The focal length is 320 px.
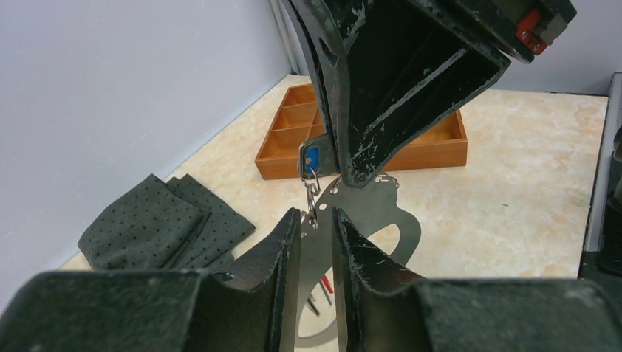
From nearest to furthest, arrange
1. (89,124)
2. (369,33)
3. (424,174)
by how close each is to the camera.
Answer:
(369,33)
(424,174)
(89,124)

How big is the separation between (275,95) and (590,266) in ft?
2.352

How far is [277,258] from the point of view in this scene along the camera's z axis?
0.090 m

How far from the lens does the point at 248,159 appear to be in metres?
0.663

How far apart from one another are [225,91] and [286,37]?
0.248 m

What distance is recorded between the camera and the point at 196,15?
69.9 centimetres

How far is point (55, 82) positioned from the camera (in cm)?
53.6

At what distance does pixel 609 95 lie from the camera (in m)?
0.528

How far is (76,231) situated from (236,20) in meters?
0.580

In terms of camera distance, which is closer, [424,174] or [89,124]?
[424,174]

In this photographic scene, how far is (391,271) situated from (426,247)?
358mm

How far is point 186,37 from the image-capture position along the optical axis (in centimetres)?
69.2

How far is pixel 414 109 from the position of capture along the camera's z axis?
0.420 ft

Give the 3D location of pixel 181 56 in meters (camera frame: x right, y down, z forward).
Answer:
(-0.281, -0.259, 0.692)

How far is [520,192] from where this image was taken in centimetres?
42.6

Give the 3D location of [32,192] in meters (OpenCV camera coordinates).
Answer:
(-0.475, 0.029, 0.546)

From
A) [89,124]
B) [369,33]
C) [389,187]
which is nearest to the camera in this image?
[369,33]

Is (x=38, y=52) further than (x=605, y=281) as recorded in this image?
Yes

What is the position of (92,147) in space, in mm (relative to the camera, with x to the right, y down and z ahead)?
(-410, -54, 601)

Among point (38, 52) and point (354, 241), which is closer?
point (354, 241)

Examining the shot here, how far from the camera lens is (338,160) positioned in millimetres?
143

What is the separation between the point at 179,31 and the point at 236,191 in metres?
0.374

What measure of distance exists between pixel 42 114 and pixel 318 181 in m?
0.598
